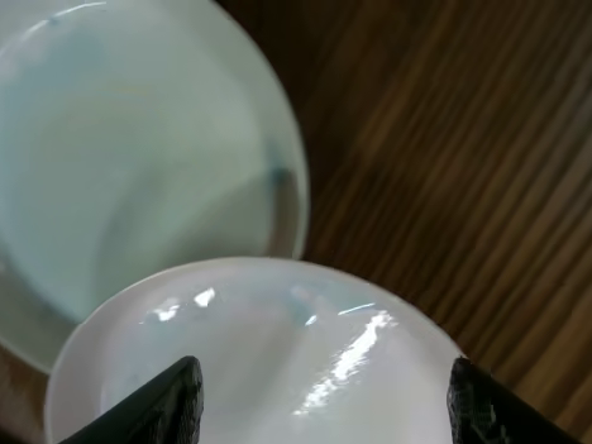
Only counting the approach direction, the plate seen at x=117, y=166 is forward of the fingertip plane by 11.1 centimeters.
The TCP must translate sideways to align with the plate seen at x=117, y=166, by 9.7 centimeters left.
